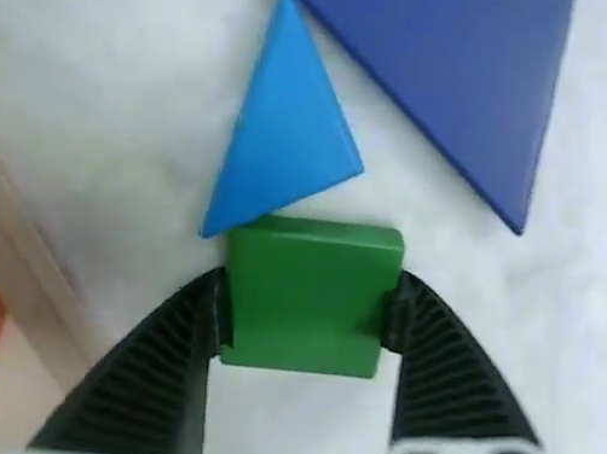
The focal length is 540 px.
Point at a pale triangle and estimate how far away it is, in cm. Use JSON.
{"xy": [285, 147], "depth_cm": 9.4}
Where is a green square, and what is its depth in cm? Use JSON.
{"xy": [311, 286], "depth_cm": 11.0}
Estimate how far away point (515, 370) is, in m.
0.12
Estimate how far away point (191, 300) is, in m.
0.11
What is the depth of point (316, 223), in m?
0.11
